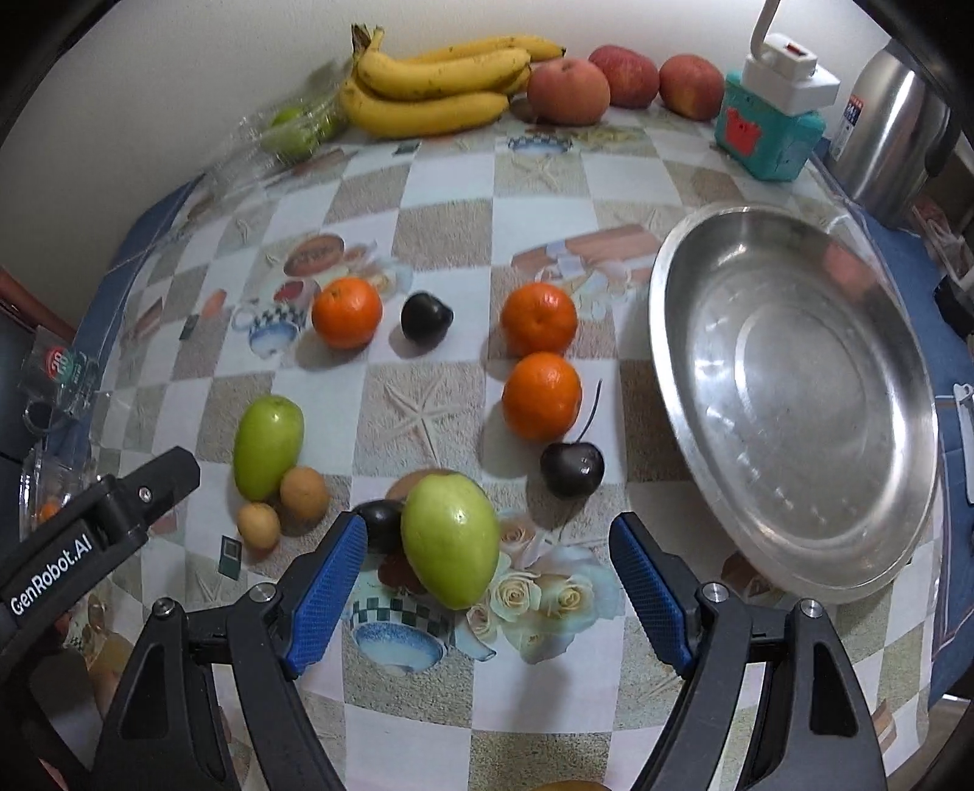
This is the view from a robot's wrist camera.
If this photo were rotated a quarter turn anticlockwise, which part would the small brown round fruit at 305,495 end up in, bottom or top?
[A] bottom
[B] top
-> A
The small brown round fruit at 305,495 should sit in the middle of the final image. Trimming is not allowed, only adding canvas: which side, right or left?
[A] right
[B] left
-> B
